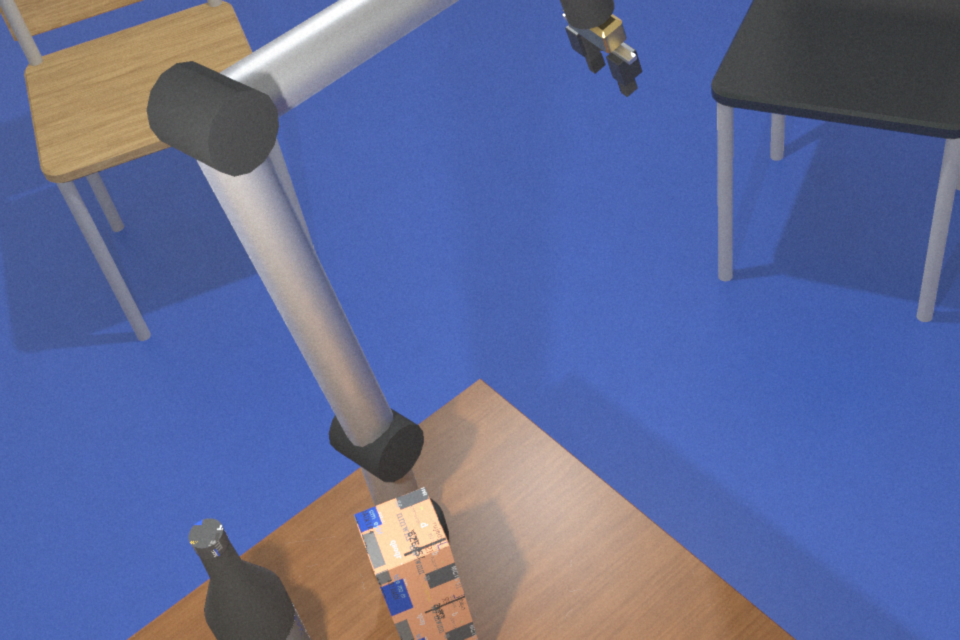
Question: distance from camera to the box at (416, 569)?
a. 296.7 cm b. 108.5 cm c. 65.6 cm d. 179.4 cm
Answer: b

Question: With point (255, 201) as zero, what's the depth of point (408, 619)?
a. 11.6 cm b. 38.9 cm c. 71.4 cm d. 21.2 cm
Answer: d

Question: What distance separates the bottle at (242, 592) from the camera?
a. 151.5 cm b. 107.2 cm
Answer: b

